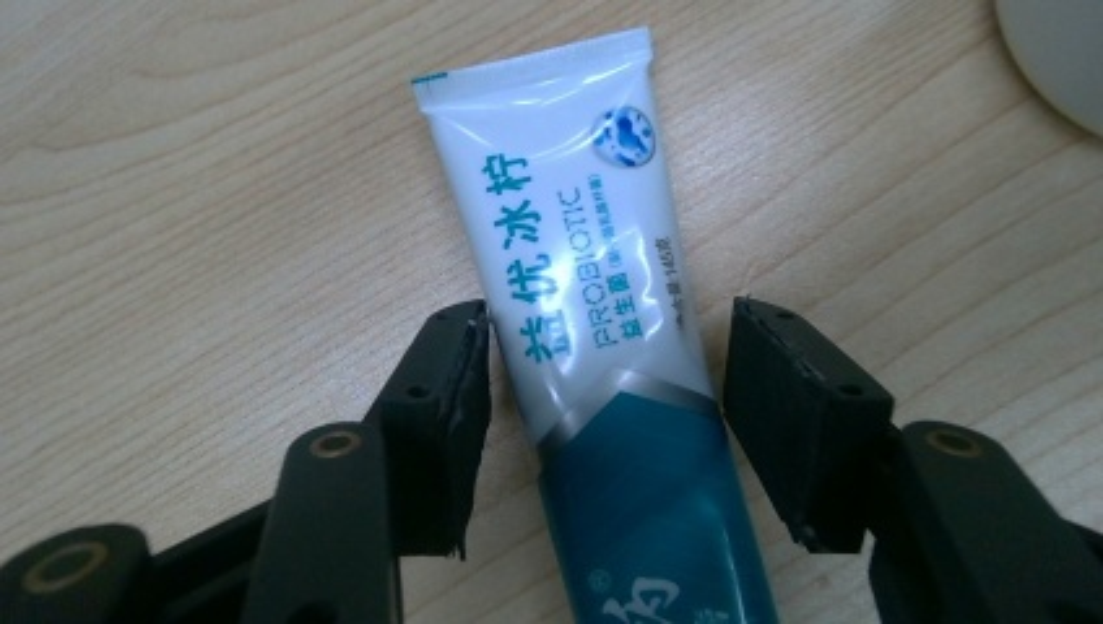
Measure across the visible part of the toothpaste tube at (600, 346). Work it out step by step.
Real span ~ 2.9 cm
Edge pixels: (509, 367), (695, 326)
Span in pixels = sqrt((695 - 509)**2 + (367 - 326)**2) = 190 px
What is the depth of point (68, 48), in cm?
12.8
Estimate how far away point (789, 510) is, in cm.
7.6
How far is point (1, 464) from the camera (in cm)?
12.8
